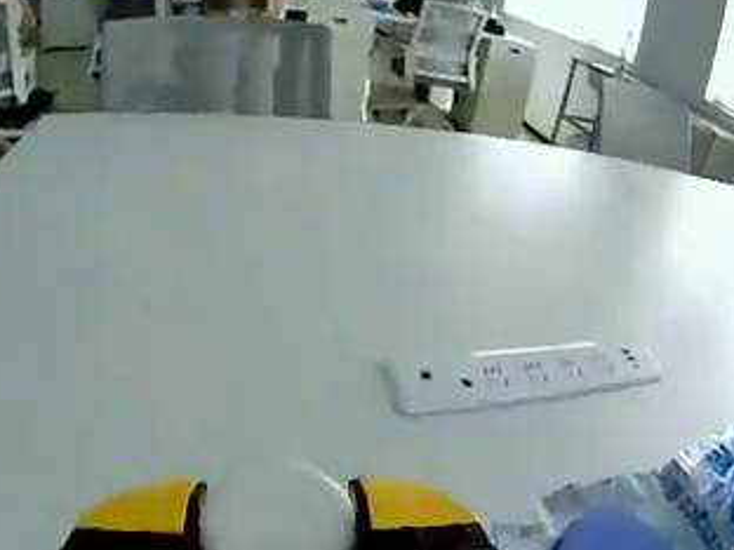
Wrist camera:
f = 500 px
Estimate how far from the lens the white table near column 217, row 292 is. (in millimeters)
The camera is 408mm from the white table near column 217, row 292.
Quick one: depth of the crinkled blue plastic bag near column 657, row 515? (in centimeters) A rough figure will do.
It's about 29cm away.
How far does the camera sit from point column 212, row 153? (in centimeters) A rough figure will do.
Around 64cm.
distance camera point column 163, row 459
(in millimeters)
Estimated at 270mm.
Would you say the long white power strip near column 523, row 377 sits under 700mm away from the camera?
Yep
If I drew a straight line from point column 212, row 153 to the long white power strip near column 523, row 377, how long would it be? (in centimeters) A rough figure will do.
About 48cm, straight-line.
